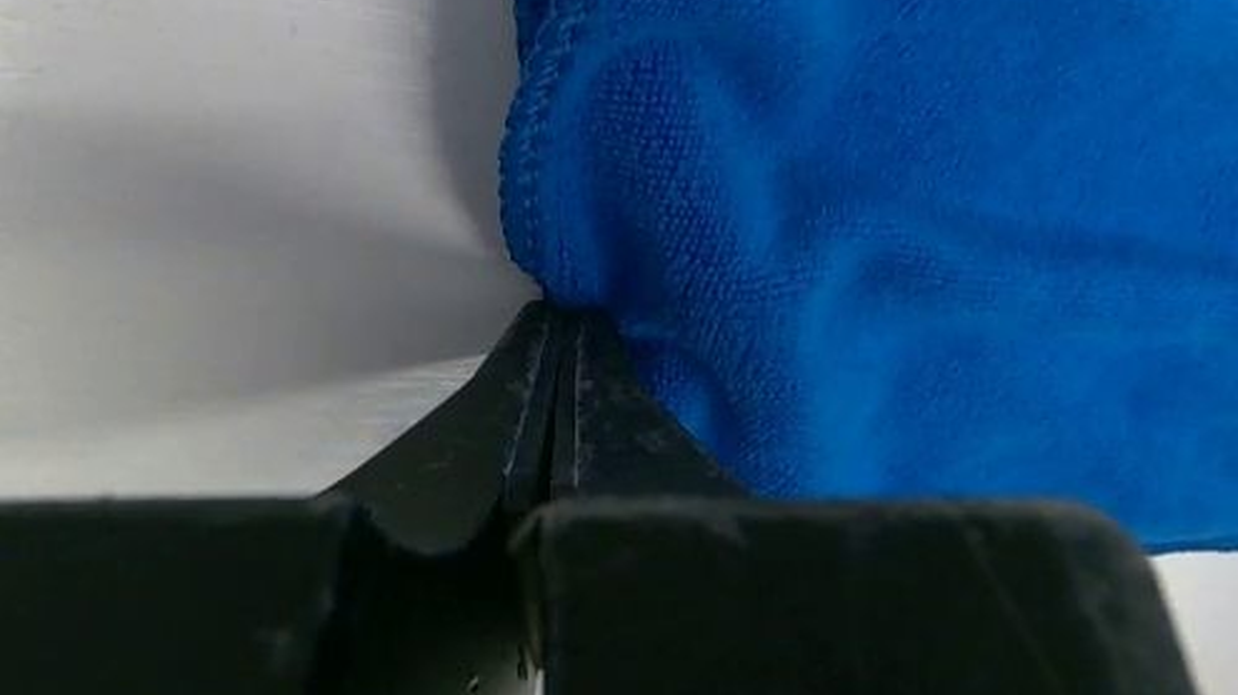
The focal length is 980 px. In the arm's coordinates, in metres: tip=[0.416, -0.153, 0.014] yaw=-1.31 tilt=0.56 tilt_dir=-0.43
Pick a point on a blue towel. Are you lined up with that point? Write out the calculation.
Blue towel: at (951, 193)
Going straight down, the gripper lands at: (566, 320)
Error right in the picture ≈ 0.066 m
Error up in the picture ≈ 0.011 m
Picture right, in the arm's axes = (cos(yaw), sin(yaw)) = (cos(-1.31), sin(-1.31)) = (0.258, -0.966)
Picture up, in the arm's axes = (-sin(yaw), cos(yaw)) = (0.966, 0.258)
Move = error right * picture right + error up * picture up = 0.066 * (0.258, -0.966) + 0.011 * (0.966, 0.258) = (0.028, -0.061) m
Goal = tip + move = (0.416, -0.153) + (0.028, -0.061) = (0.444, -0.214) m
Length of the move = sqrt(0.028^2 + (-0.061)^2) = 0.067 m
Lined up (within 0.02 m)? 0.067 >= 0.02, so no
